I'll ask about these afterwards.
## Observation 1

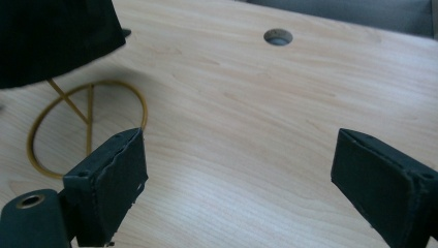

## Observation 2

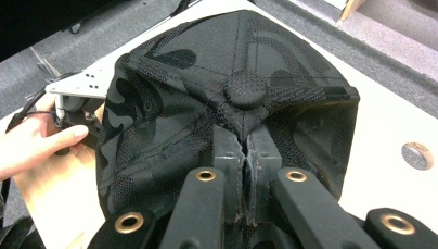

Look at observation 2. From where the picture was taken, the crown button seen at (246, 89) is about 4.1 inches away.
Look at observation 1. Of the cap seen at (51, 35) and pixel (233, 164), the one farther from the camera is pixel (233, 164).
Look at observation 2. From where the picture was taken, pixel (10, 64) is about 52.9 inches away.
